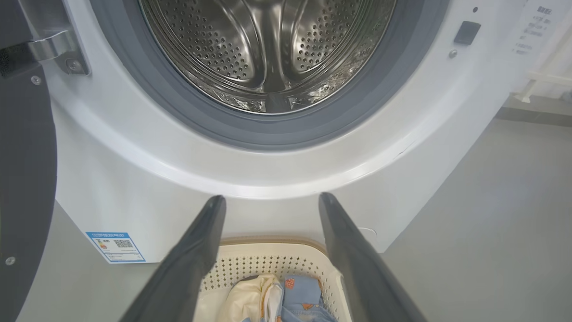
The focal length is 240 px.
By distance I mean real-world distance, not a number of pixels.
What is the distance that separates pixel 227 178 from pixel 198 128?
8.8 cm

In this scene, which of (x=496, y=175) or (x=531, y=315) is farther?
(x=496, y=175)

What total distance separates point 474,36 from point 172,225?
18.28 inches

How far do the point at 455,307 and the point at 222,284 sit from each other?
471 millimetres

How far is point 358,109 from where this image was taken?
0.296m

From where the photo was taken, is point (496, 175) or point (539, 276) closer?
point (539, 276)

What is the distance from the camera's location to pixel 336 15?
19.33 inches

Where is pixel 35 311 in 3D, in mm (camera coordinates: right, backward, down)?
(-435, -370, 261)

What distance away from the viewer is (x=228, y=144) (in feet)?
1.004

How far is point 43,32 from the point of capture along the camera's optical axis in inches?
7.03

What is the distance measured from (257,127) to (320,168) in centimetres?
11.2

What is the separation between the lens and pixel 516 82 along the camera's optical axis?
27.4 centimetres

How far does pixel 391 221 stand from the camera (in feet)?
1.479

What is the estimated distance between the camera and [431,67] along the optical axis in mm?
268

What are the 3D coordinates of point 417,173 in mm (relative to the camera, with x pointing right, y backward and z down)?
(197, -363, 19)

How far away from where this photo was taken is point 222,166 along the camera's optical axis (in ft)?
1.074

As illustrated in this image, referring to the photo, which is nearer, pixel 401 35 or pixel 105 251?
pixel 401 35

